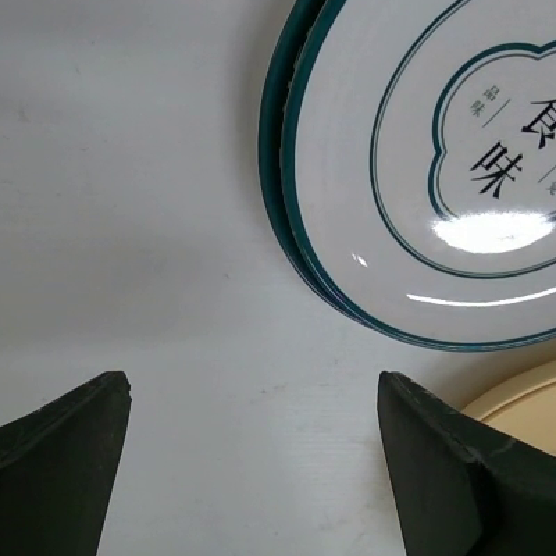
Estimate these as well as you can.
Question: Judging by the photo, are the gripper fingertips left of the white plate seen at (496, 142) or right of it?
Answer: left

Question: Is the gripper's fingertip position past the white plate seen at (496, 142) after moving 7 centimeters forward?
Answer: no

